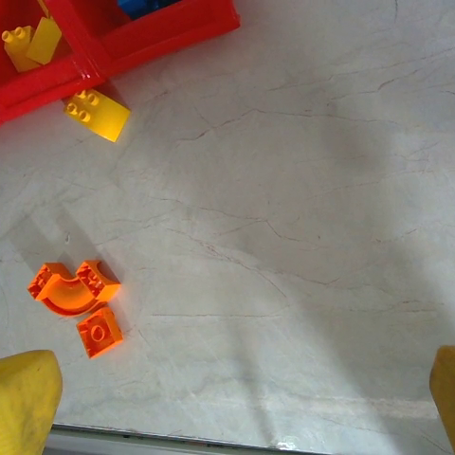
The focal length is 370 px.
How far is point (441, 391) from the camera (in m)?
0.090
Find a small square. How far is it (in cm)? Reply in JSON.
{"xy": [99, 331], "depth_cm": 31.1}
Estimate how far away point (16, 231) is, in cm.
36.7
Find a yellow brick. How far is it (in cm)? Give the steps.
Location: (90, 108)
Endpoints: (71, 97), (122, 127)
Size in the image = sqrt((122 - 71)^2 + (127 - 97)^2) = 59 px
Real size ≈ 5.2 cm
Distance from the camera = focal length * real size / size in the image = 370 * 5.2 / 59 = 32.6 cm
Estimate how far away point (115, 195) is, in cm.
32.7
